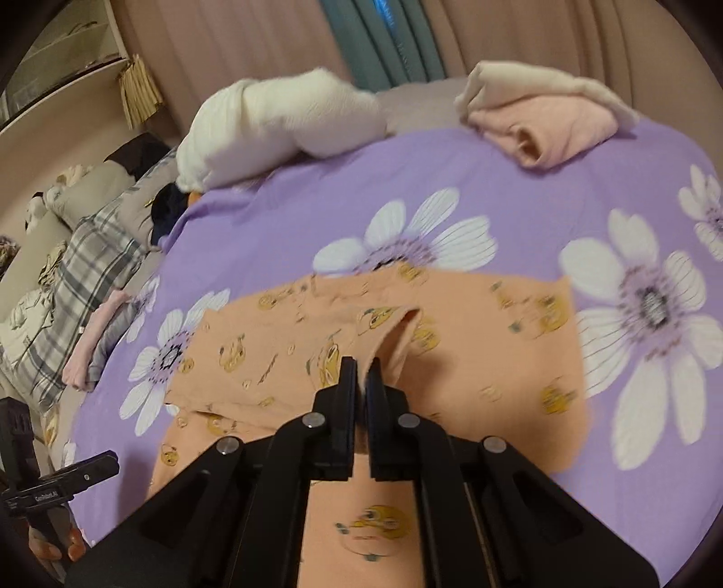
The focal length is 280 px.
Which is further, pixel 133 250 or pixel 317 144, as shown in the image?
pixel 133 250

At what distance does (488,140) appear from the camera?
13.40 inches

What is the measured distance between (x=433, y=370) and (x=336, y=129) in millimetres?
359

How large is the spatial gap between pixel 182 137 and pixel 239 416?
5.609 ft

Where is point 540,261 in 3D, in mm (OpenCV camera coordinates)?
(175, -34, 232)

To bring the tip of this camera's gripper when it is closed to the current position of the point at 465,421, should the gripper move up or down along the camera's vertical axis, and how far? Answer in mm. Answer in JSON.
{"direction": "down", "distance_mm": 47}

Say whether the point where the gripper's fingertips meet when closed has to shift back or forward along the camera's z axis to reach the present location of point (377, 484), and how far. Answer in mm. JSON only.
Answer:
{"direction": "forward", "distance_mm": 28}

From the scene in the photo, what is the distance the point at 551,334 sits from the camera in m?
0.169

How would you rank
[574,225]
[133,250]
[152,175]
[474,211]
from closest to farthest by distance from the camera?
[574,225] < [474,211] < [133,250] < [152,175]

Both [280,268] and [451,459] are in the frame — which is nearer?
[451,459]

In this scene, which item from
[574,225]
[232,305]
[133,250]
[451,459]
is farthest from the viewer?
[133,250]

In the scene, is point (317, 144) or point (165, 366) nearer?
point (165, 366)

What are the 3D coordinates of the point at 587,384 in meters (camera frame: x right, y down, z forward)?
(0.166, 0.065, 0.146)

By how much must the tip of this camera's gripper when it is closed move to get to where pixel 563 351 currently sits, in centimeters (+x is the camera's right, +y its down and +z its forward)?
(14.0, 0.2, 2.5)

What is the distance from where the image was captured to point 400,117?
1.779 feet

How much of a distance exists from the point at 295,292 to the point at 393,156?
10.06 inches

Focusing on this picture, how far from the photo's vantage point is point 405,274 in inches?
11.03

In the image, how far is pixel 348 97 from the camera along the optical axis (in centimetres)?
33.4

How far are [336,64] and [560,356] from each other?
1.250 m

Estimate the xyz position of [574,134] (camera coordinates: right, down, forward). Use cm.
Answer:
(27.3, -20.7, 23.2)

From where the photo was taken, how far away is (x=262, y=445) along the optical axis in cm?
7.0

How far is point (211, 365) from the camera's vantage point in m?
0.269

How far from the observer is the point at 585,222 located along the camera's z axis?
0.225m

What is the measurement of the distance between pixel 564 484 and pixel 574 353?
3.60 inches

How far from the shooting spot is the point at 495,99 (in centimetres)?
28.7

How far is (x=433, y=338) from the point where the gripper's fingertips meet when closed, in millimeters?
108

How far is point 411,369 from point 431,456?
15.0 centimetres
